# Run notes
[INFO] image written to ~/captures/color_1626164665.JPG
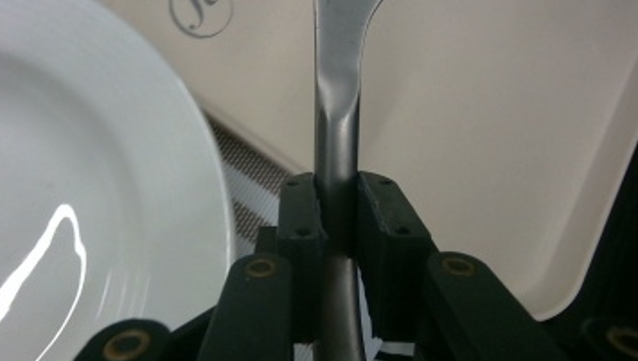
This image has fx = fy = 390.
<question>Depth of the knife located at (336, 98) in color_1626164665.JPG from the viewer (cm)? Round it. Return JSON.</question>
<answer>{"estimate_cm": 9}</answer>
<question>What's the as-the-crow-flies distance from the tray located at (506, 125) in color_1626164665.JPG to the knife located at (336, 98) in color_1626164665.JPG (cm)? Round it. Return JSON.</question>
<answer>{"estimate_cm": 15}</answer>
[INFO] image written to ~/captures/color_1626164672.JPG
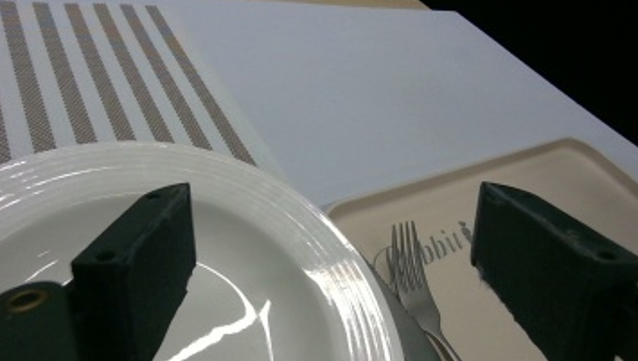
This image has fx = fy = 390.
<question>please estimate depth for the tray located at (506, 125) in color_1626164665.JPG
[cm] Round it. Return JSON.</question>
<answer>{"estimate_cm": 21}</answer>
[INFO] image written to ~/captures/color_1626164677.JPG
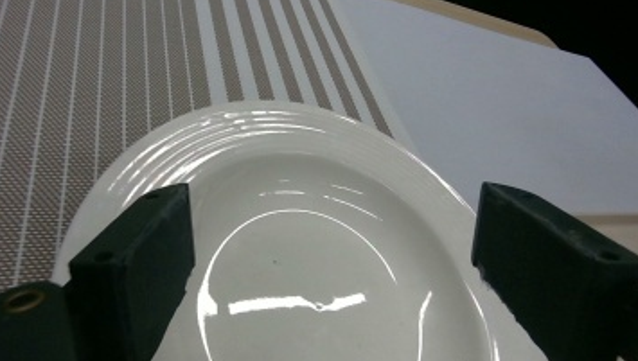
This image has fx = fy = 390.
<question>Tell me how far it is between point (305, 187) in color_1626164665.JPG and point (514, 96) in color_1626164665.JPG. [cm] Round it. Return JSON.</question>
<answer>{"estimate_cm": 17}</answer>
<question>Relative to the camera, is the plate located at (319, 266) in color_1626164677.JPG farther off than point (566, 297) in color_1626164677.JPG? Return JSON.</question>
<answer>{"estimate": true}</answer>
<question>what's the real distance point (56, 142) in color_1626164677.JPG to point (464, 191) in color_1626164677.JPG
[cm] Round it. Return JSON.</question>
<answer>{"estimate_cm": 27}</answer>
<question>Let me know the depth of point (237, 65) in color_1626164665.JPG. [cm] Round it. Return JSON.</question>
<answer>{"estimate_cm": 18}</answer>
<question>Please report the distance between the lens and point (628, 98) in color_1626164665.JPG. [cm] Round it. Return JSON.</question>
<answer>{"estimate_cm": 22}</answer>
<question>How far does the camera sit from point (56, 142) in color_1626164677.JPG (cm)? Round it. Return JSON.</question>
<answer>{"estimate_cm": 18}</answer>
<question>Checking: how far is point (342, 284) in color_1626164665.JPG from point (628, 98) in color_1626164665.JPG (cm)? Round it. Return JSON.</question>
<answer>{"estimate_cm": 22}</answer>
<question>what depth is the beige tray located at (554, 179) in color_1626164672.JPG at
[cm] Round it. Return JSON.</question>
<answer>{"estimate_cm": 39}</answer>
